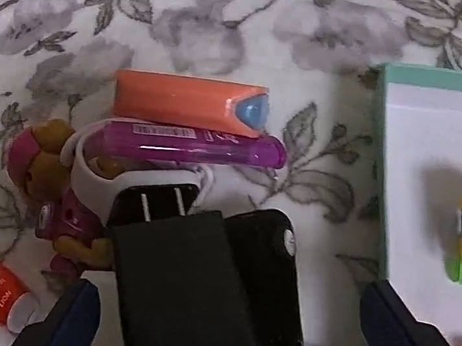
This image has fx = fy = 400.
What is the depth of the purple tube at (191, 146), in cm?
17.5
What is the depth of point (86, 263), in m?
0.16
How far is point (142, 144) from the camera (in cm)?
15.6
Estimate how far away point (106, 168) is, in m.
0.15
